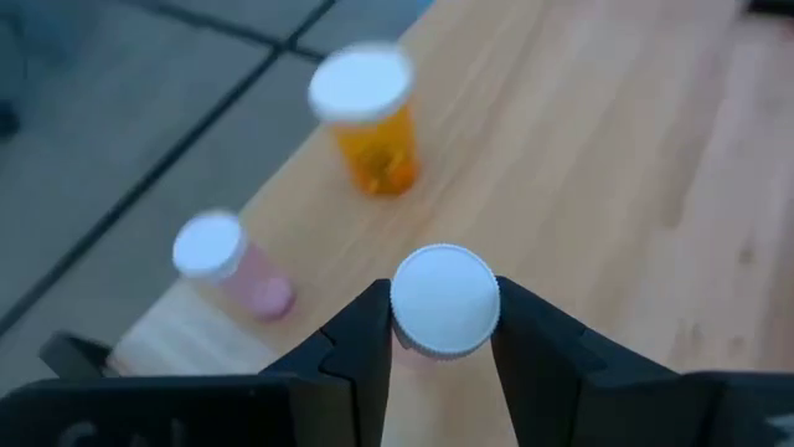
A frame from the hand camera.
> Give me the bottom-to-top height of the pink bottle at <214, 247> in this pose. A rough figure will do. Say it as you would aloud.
Sixty-three millimetres.
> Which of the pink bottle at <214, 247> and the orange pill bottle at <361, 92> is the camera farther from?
The orange pill bottle.
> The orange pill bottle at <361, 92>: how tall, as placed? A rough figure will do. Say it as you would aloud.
Sixty-seven millimetres.
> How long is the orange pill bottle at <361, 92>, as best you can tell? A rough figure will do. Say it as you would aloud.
Seventy-six millimetres.
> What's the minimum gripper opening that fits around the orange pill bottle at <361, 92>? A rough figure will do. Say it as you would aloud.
Forty-one millimetres.
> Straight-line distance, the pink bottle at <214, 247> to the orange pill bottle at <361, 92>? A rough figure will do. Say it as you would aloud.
Eighty-eight millimetres.
